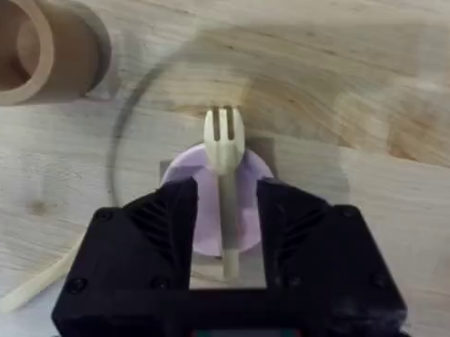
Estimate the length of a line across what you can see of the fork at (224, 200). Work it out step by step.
Actual size: about 11.5 cm
Edge pixels: (224, 107), (224, 278)
Size in pixels = 278 - 107 = 171 px
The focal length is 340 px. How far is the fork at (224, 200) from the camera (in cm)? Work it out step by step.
Distance = focal length * actual size / size in pixels = 340 * 11.5 / 171 = 22.9 cm
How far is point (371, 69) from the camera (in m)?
0.218
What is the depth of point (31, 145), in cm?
23.3
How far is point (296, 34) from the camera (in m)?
0.215
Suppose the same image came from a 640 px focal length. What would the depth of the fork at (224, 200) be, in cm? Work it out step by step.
Distance = focal length * actual size / size in pixels = 640 * 11.5 / 171 = 43.0 cm
